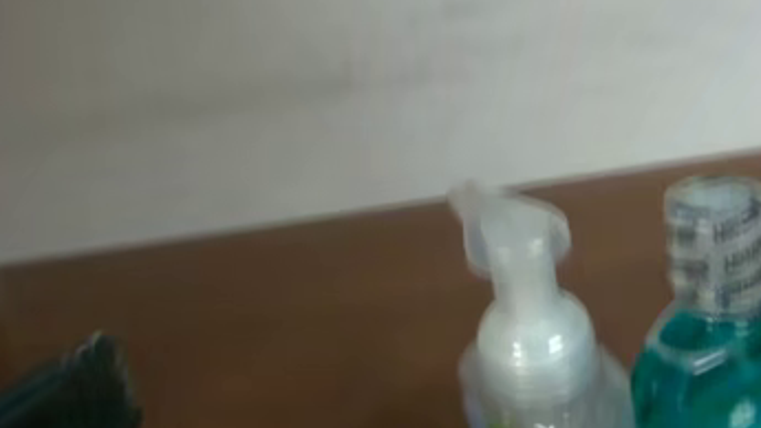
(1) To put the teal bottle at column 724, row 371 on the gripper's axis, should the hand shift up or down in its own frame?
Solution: down
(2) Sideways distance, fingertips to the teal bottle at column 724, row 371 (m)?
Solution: 0.073 m to the right
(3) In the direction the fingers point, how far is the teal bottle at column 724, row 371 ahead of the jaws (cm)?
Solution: about 8.7 cm
